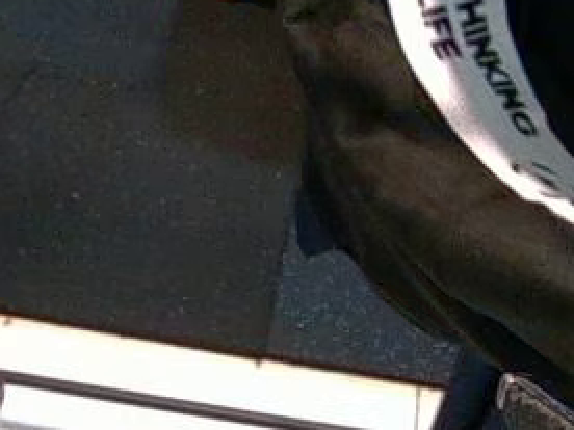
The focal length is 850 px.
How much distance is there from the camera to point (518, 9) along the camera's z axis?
212mm

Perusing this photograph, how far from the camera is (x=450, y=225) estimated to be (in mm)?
215

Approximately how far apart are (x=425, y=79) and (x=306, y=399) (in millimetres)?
802

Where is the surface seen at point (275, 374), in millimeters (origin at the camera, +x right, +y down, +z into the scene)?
(-15, 193, 1000)

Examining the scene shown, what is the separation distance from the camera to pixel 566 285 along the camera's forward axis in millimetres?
191

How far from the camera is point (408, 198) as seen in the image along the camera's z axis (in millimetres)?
223

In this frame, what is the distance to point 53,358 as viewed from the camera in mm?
982

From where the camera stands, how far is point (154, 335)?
3.345ft

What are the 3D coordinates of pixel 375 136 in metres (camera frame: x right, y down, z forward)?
(0.023, -0.021, 0.231)

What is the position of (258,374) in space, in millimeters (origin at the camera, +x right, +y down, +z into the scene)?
(-35, 192, 998)

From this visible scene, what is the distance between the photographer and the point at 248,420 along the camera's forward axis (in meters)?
0.853

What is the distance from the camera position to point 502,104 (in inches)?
8.44

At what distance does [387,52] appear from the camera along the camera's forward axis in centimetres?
22.6
